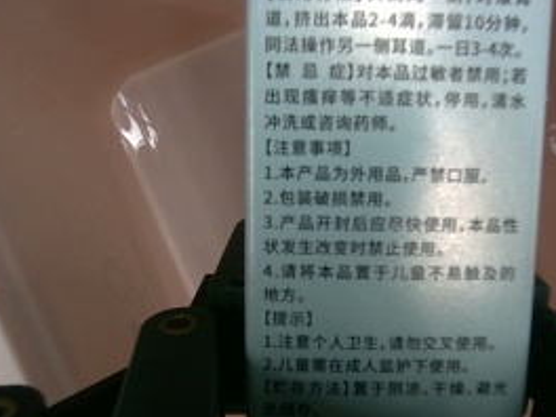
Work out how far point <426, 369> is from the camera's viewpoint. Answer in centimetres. It's roughly 6.4cm from the lens.
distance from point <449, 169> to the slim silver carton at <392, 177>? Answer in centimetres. Close to 0.8cm.
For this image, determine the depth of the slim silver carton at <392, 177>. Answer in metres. Approximately 0.063m.
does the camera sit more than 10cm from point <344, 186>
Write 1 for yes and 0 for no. 0
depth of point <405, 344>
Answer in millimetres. Maybe 64mm.
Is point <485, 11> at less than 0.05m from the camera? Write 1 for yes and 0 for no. 0
